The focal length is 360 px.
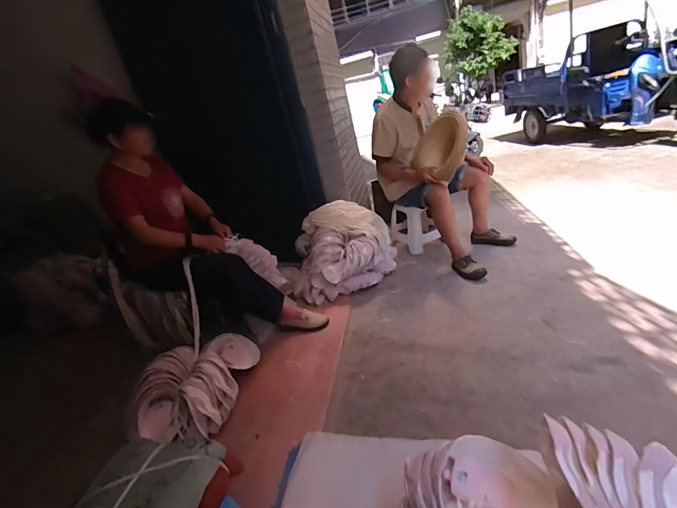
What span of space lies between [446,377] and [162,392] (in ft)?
3.46

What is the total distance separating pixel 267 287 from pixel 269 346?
0.40m

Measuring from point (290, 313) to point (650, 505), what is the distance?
4.266 ft

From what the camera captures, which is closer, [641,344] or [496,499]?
[496,499]

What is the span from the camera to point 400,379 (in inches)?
50.55

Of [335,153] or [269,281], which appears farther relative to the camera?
[335,153]

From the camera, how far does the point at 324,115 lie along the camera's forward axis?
2.03 meters

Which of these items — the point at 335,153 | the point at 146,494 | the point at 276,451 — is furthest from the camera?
the point at 335,153

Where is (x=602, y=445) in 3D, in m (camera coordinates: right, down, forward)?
(0.423, 0.306, 0.582)

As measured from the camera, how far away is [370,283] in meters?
1.91

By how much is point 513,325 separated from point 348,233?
2.981 feet

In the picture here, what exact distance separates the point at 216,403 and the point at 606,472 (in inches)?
43.82

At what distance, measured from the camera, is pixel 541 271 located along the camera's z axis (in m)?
1.83

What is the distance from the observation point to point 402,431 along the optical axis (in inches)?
42.47

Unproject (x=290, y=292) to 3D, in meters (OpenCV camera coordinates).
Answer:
(-0.266, 0.212, 2.011)

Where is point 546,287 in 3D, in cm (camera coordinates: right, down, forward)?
(97.5, 15.9, 170.1)

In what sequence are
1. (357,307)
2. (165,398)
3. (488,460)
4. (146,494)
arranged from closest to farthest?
(146,494), (488,460), (165,398), (357,307)

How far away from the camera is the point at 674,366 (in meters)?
1.16

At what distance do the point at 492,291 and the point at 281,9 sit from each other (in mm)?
1770

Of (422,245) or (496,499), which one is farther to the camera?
(422,245)

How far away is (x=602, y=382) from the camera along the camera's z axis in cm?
111.3

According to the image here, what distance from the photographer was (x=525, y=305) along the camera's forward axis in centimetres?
161.5

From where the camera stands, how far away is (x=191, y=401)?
124.2cm
